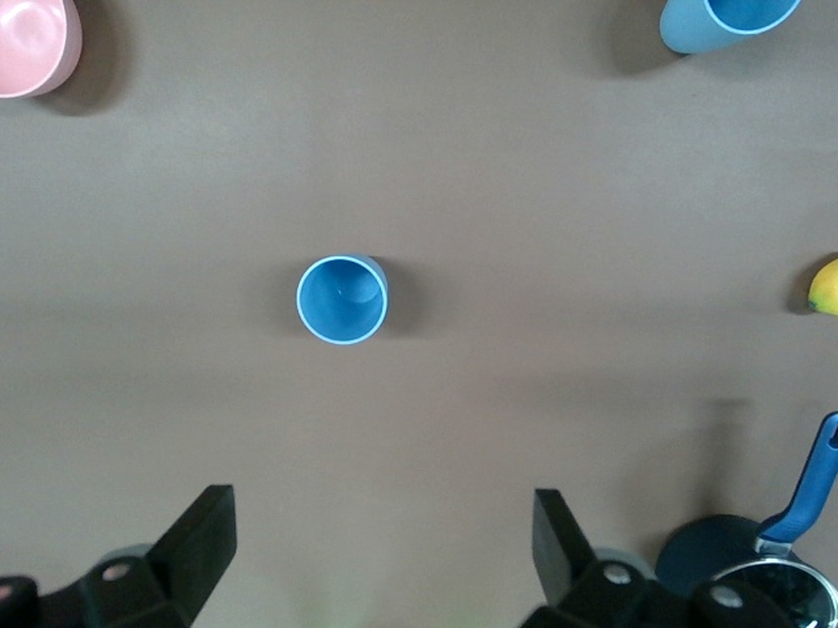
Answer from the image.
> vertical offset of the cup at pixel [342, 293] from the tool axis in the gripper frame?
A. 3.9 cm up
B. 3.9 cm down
A.
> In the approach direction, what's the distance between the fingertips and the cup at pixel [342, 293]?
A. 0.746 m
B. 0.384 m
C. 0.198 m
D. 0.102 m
B.
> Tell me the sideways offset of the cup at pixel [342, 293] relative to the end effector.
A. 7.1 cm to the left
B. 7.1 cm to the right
A.
